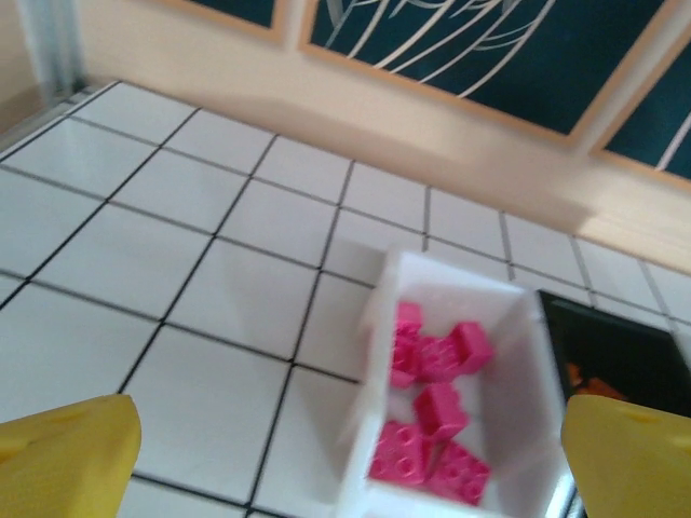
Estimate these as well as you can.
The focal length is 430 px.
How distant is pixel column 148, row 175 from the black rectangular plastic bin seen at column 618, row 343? About 44.4 centimeters, straight-line.
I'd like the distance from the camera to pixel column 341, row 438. About 28.6 centimeters.
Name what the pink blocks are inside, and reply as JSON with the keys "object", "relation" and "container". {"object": "pink blocks", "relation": "in", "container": "white bin"}
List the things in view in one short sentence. A white bin of pink blocks and a black bin sit on a white tiled surface, with yellow gripper fingers at the edges and dark framed panels with white lines on the wall behind.
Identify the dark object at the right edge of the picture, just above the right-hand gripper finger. a black bin
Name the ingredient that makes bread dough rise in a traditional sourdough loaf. sourdough starter (wild yeast)
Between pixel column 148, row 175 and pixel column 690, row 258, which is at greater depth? Pixel column 690, row 258, I'd say.
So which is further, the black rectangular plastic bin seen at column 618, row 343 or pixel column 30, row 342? Farther: the black rectangular plastic bin seen at column 618, row 343
